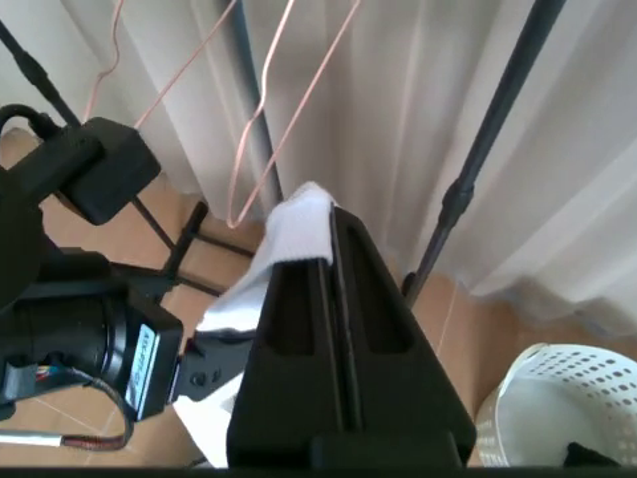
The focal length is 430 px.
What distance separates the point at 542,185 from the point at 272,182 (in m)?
0.624

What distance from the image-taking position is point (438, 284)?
4.539 feet

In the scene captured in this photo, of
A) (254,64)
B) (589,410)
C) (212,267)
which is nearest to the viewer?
(254,64)

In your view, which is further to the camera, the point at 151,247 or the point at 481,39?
the point at 151,247

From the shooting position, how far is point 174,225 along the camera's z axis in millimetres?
1519

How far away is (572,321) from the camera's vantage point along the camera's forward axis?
132.1 cm

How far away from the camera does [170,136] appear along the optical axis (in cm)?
118.2

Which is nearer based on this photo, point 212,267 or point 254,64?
point 254,64

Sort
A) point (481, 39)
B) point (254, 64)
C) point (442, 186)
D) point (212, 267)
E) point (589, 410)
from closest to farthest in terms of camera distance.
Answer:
point (481, 39) → point (254, 64) → point (442, 186) → point (589, 410) → point (212, 267)

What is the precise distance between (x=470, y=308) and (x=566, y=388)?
0.315 m

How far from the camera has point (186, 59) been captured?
861mm

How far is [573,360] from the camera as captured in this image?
1.053 m

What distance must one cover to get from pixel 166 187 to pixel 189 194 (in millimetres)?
103

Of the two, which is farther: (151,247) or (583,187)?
(151,247)

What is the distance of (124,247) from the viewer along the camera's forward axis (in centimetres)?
148.8

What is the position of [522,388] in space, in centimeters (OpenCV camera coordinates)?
(55.9, 41.0, 121.4)

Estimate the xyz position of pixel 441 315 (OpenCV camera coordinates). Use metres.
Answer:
(0.375, 0.233, 1.344)

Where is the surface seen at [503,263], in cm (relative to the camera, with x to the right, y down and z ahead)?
(45.6, 6.0, 108.9)

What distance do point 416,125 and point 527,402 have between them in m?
0.853

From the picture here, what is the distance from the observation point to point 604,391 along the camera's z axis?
1.094m

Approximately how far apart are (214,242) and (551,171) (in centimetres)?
104.0

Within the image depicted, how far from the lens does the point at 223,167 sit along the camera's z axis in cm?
122.7

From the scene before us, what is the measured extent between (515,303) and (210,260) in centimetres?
97.7
